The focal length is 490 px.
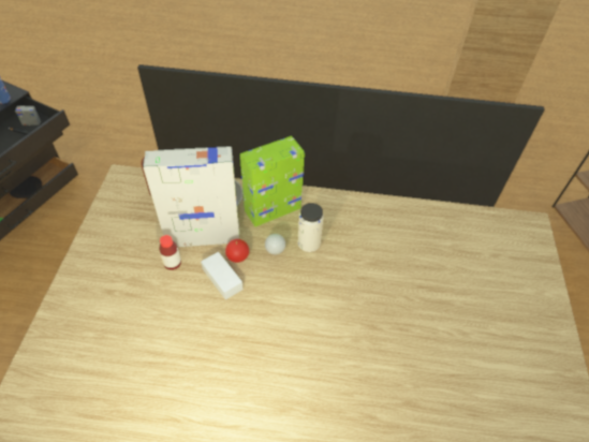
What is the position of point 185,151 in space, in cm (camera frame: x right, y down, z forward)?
(-25.6, -16.2, 116.7)

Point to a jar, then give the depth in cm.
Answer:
(310,226), 128.0 cm

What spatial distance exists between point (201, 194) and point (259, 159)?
6.91 inches

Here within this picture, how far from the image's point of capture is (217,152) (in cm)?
116.8

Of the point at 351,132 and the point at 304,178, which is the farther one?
the point at 304,178

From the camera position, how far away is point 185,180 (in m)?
1.18

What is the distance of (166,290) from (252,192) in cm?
33.8

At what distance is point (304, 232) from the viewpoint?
1.31 m

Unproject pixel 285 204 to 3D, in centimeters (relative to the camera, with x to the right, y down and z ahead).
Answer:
(-2.5, -4.8, 141.9)

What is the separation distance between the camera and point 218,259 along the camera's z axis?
4.278ft

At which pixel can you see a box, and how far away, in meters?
[194,194], 1.217 meters

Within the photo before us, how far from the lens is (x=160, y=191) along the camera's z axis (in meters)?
1.20

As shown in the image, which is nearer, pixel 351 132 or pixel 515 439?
pixel 515 439

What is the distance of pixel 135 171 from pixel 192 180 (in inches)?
17.84

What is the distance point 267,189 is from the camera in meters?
1.33

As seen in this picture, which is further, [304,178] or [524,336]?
[304,178]

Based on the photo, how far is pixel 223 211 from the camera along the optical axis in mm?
1278

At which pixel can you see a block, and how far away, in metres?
(222,276), 1.270 metres

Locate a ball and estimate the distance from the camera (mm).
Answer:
(275,244), 1322 mm

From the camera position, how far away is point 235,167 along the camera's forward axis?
2.02 m

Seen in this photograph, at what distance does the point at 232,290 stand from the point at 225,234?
0.17m
